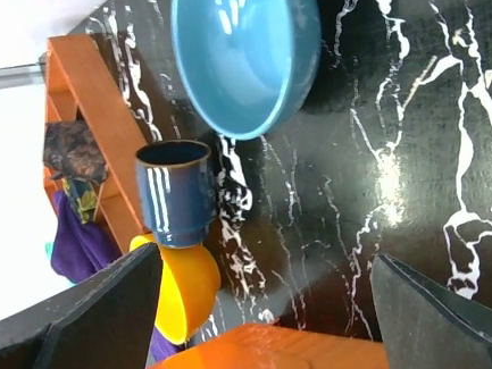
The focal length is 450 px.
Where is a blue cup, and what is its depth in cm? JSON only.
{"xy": [175, 178], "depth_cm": 35.2}
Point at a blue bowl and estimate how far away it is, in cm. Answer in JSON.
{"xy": [246, 21], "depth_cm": 28.3}
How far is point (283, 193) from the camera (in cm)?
32.8
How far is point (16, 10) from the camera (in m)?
0.440
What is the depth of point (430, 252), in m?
0.243
